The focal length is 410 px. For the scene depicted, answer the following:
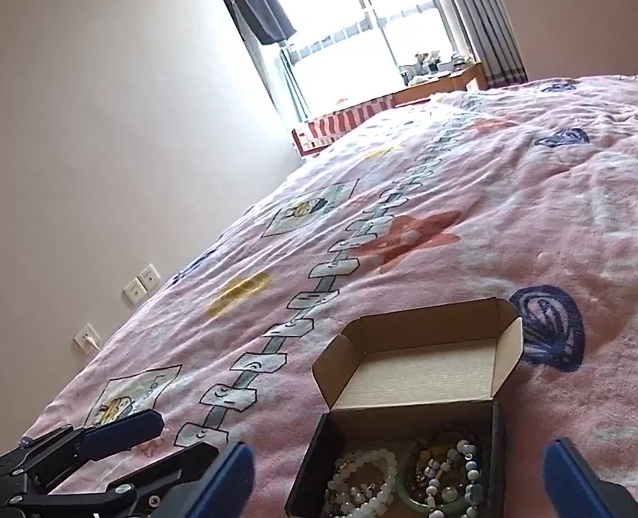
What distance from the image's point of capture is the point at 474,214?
0.57m

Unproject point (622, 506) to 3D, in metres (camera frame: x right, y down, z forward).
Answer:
(0.067, 0.054, 0.060)

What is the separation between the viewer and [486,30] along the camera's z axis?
2093mm

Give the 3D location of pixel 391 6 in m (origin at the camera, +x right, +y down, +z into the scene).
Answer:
(0.403, -1.814, 2.465)

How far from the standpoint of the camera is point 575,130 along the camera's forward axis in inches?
28.22

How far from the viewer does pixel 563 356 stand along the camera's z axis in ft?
0.99

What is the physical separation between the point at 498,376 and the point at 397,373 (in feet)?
0.33

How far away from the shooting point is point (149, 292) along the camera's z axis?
1.72 m

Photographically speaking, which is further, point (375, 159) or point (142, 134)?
point (142, 134)

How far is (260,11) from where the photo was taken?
94.58 inches

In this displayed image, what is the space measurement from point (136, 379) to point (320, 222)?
43.9cm

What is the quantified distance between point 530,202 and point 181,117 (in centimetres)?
179.9

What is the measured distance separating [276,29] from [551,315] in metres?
2.78

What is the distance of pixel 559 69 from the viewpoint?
5.182 ft

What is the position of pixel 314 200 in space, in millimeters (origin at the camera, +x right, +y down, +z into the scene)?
(-13, -132, 923)

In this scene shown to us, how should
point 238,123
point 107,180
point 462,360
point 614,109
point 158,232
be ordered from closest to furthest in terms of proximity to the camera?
point 462,360 < point 614,109 < point 107,180 < point 158,232 < point 238,123

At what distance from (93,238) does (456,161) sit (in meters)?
1.46

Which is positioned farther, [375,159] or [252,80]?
[252,80]

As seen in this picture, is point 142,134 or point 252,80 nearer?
point 142,134

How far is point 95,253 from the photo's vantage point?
1553 millimetres

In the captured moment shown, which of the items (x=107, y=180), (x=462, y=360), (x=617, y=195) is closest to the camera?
(x=462, y=360)

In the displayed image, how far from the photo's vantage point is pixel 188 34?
6.228 feet

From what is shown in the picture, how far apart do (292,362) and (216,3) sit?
235.9 centimetres
